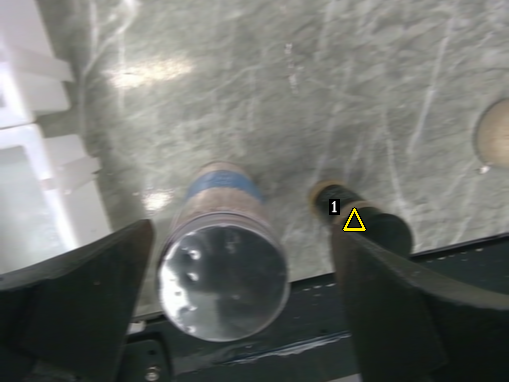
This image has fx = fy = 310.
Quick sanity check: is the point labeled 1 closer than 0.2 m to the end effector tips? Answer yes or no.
yes
